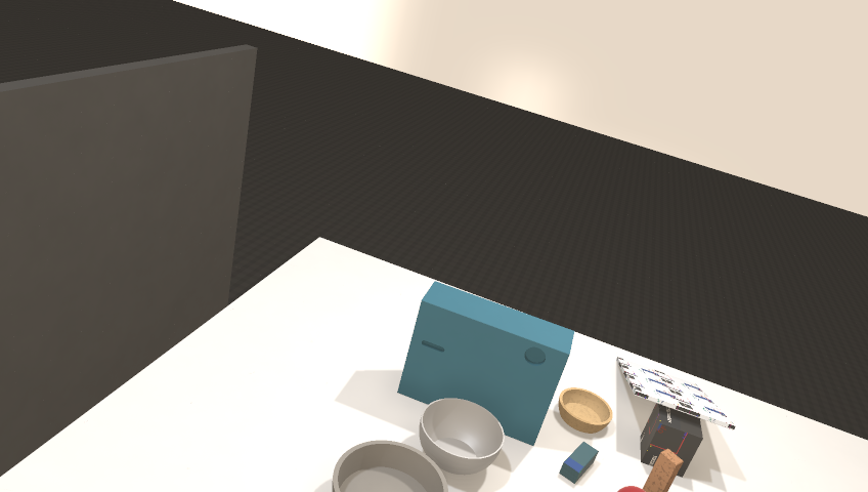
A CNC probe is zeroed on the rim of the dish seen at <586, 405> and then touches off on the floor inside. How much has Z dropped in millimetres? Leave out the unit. 18
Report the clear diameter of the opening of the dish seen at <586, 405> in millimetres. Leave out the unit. 62
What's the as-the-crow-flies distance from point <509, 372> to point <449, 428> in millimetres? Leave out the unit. 94
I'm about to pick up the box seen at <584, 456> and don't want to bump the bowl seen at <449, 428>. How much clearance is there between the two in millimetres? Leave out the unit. 78
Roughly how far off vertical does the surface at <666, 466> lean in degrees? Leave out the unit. 0
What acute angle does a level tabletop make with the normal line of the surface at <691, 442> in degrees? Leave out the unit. 0
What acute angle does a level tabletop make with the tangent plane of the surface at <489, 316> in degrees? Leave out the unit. 0
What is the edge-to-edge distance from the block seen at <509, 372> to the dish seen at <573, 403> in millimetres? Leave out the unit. 26
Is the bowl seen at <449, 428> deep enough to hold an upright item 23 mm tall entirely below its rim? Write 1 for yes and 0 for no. 1
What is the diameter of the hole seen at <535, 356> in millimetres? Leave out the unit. 24
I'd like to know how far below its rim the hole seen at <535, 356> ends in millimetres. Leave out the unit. 7
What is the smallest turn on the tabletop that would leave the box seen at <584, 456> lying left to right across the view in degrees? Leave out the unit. 52
